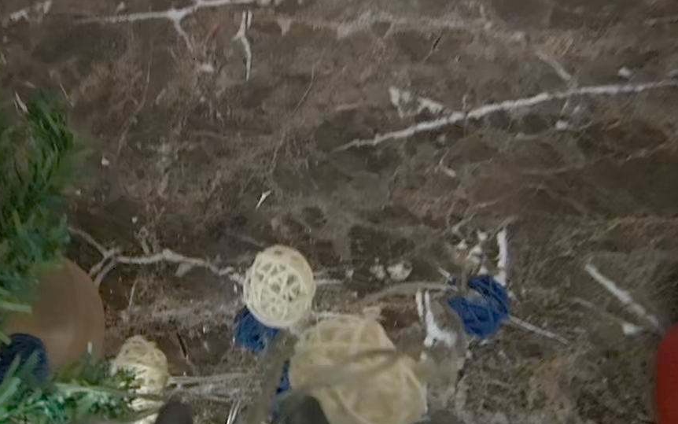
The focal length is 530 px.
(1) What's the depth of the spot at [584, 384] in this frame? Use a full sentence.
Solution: Along the camera's viewing axis, the spot at [584, 384] is 38.1 cm out.
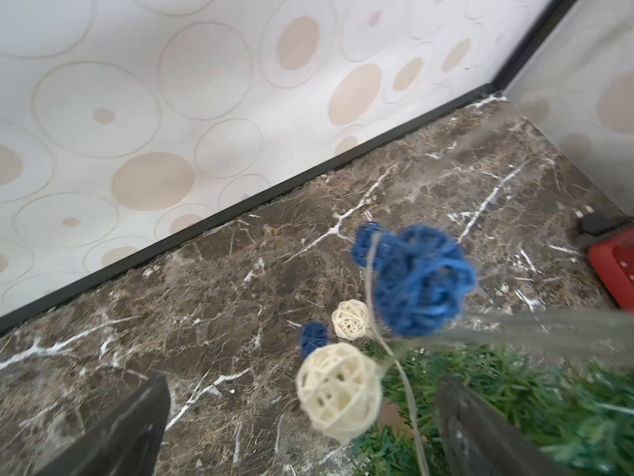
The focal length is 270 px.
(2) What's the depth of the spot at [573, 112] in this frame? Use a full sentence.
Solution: Along the camera's viewing axis, the spot at [573, 112] is 58.3 cm out.
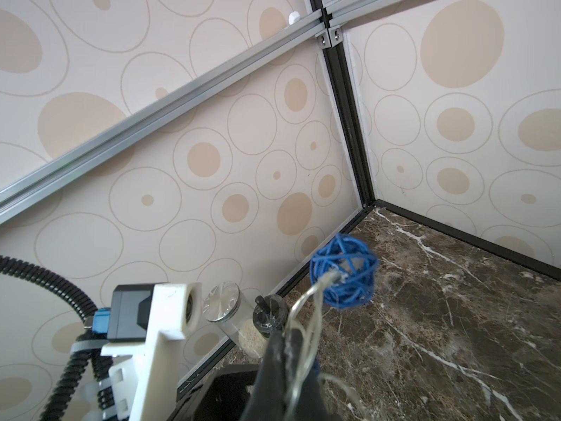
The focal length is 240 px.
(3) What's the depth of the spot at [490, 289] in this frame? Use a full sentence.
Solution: Along the camera's viewing axis, the spot at [490, 289] is 38.5 cm out.
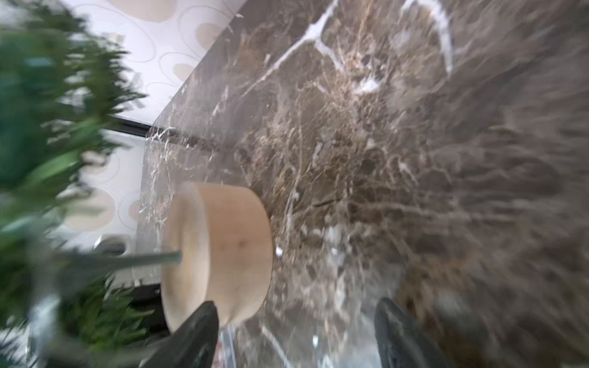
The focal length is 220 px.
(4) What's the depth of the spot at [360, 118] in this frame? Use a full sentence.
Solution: Along the camera's viewing axis, the spot at [360, 118] is 12.3 cm out.
